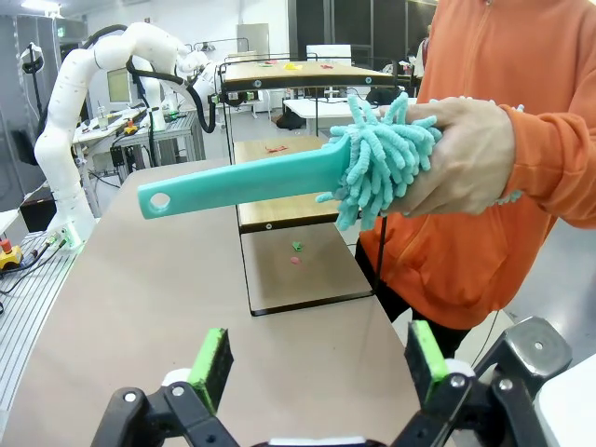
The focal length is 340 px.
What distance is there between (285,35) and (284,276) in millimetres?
4839

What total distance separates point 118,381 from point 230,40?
16.381 feet

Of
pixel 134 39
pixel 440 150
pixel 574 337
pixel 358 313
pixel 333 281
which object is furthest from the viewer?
pixel 574 337

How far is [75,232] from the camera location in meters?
0.923

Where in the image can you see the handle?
[237, 183]

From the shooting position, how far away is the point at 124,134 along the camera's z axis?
2.231 meters

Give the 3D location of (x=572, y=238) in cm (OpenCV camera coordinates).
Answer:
(226.4, 6.7, 210.0)

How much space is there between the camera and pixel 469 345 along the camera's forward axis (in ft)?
4.424

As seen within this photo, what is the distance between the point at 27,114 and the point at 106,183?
1961 mm

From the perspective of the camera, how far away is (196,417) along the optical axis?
3.30 inches

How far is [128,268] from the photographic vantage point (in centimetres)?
62.1

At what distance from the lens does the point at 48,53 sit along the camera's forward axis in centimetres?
295.3

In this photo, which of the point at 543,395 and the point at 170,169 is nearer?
the point at 543,395

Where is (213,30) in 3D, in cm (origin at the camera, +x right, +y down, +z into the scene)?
(-121.3, -292.2, 419.4)

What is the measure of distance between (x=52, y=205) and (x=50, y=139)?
1.591 metres

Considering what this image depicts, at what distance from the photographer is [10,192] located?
2942 millimetres

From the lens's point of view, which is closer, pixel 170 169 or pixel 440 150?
pixel 440 150

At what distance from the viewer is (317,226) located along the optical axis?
2.414ft
